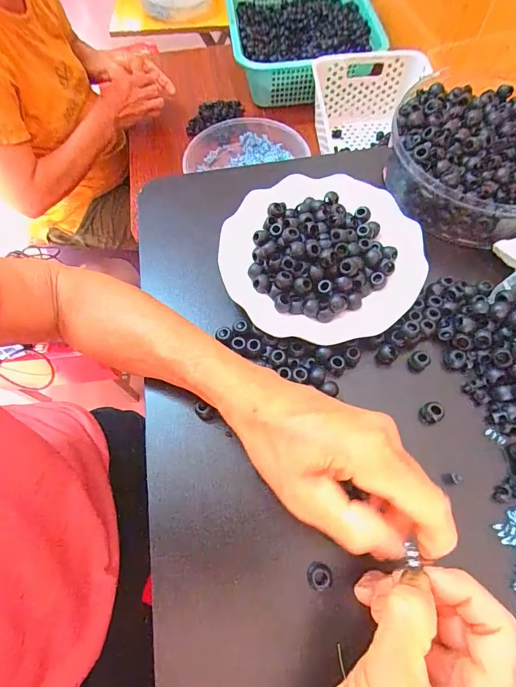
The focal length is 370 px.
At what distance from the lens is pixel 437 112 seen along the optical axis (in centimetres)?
35.3

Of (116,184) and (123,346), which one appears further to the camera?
(116,184)

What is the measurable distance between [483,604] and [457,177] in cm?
31.2

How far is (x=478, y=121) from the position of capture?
1.133 feet

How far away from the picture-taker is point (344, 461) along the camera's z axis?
18.6 cm

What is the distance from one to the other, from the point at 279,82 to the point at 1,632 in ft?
2.898

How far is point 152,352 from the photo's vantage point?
27.2 centimetres

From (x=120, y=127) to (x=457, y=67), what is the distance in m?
0.620

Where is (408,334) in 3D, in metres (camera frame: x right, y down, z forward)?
(0.125, -0.008, 0.309)

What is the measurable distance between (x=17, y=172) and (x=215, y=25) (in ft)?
2.708

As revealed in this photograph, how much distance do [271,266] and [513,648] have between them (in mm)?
285

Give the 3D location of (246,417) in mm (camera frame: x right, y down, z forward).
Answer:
(-7, 43, 217)

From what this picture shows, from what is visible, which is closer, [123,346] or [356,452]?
[356,452]

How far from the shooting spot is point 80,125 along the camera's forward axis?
28.92 inches

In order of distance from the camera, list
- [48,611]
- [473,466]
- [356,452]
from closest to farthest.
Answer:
[356,452] < [48,611] < [473,466]

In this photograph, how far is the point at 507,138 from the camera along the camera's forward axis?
13.38 inches

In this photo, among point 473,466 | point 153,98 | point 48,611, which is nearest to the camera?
point 48,611

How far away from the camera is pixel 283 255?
328 mm

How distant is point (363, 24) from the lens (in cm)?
72.4

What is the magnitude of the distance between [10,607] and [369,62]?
87.5 centimetres

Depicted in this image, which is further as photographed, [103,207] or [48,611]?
[103,207]

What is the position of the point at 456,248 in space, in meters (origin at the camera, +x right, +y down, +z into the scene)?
(0.202, -0.096, 0.377)

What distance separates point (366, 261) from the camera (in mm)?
332
